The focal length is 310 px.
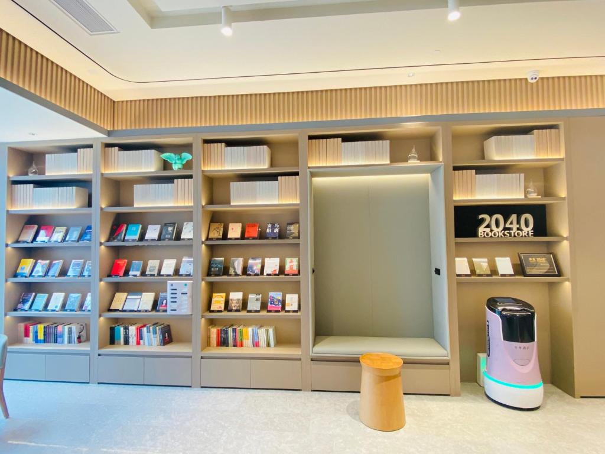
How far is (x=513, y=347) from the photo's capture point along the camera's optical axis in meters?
2.90

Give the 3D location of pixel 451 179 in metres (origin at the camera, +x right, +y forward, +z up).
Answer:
(1.56, 3.29, 0.50)

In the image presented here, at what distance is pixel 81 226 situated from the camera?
3.97m

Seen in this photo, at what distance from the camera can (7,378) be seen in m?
3.63

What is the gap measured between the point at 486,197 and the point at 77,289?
5017 millimetres

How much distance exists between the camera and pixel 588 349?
3.10 meters

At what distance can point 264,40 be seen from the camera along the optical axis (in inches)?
108

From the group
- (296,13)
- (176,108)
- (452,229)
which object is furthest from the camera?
(176,108)

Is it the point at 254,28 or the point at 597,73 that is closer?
the point at 254,28

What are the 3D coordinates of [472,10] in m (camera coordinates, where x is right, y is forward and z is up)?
(1.29, 2.38, 1.64)

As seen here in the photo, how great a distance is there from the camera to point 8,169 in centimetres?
376

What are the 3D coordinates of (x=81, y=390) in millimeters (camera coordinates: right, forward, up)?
(-2391, 3395, -1766)

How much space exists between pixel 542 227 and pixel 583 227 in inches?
13.6

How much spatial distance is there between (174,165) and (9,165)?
2.03 metres

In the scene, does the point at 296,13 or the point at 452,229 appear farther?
the point at 452,229

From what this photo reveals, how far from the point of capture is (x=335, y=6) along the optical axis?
2414 mm

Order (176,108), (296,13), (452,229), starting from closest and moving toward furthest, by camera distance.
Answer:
(296,13), (452,229), (176,108)

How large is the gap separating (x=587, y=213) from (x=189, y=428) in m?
4.31

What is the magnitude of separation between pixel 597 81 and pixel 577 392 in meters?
3.27

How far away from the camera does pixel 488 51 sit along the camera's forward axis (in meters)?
2.92

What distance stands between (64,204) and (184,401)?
8.77 feet

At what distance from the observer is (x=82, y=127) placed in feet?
11.3
